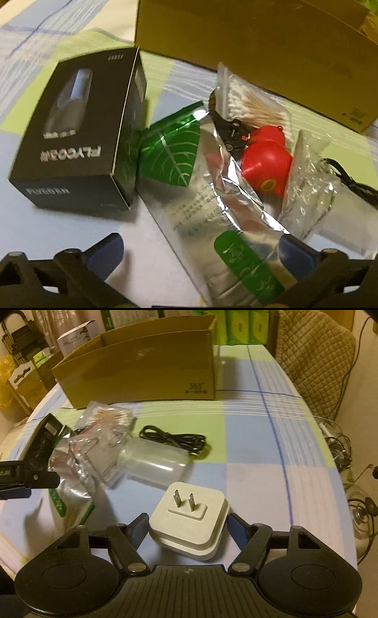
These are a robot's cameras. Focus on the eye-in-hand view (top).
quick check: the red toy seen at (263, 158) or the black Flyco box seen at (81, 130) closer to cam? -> That's the black Flyco box.
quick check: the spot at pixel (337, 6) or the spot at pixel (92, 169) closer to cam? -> That's the spot at pixel (92, 169).
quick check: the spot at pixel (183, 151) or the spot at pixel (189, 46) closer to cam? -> That's the spot at pixel (183, 151).
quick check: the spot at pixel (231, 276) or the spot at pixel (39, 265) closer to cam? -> That's the spot at pixel (39, 265).
